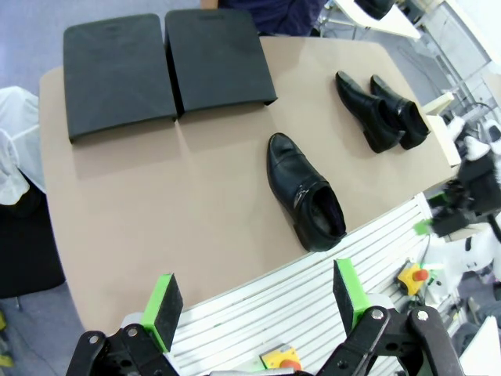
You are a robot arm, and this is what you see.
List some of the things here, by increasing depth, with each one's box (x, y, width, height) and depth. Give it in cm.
black leather shoe: [267, 133, 79, 118], 55.6 cm
white cloth: [0, 87, 45, 118], 62.8 cm
black leather shoe: [336, 70, 68, 83], 68.9 cm
black leather shoe: [370, 75, 59, 75], 74.3 cm
black chair: [0, 183, 65, 115], 77.0 cm

